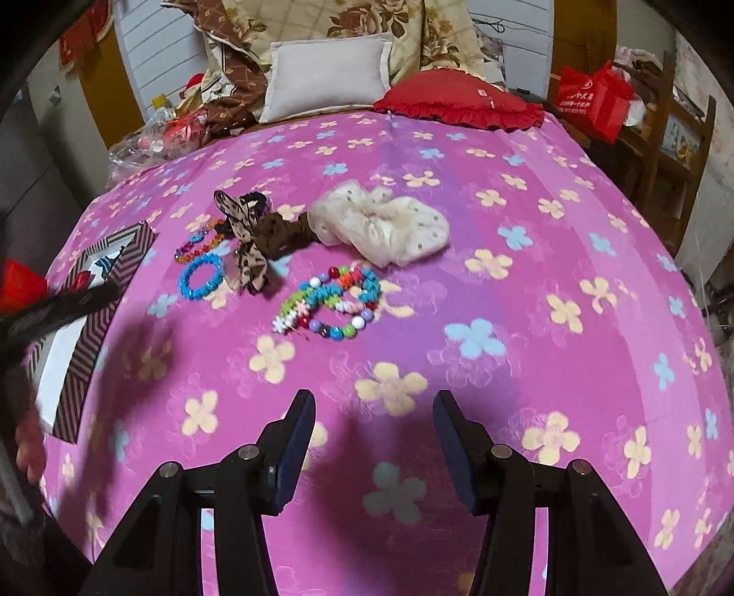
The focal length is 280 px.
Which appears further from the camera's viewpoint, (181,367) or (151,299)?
(151,299)

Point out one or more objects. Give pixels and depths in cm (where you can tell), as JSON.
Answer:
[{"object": "red bag", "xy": [592, 101]}, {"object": "red cushion", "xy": [459, 106], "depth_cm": 43.3}, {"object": "multicolour bracelet", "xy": [335, 298]}, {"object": "tray", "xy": [119, 257]}, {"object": "white pillow", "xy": [326, 74]}]

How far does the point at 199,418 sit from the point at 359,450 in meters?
0.125

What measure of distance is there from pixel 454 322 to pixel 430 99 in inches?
21.91

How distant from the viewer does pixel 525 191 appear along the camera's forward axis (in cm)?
30.0

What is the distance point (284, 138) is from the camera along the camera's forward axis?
1.547 feet

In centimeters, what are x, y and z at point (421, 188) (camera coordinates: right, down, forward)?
(6.2, -16.5, 30.8)

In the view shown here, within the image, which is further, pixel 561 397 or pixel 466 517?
pixel 561 397

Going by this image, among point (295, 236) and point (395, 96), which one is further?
point (395, 96)

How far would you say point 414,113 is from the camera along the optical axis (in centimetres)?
47.0

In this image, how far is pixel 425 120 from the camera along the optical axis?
1.522 feet

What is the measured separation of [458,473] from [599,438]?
16.2cm

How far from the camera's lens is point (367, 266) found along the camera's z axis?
0.800ft

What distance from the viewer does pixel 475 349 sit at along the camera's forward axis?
193mm

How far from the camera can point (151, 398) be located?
19.2cm

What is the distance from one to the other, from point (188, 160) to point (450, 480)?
0.825 m

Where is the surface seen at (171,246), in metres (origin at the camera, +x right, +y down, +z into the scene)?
(-0.271, -0.108, 0.308)

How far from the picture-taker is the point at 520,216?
0.888 feet
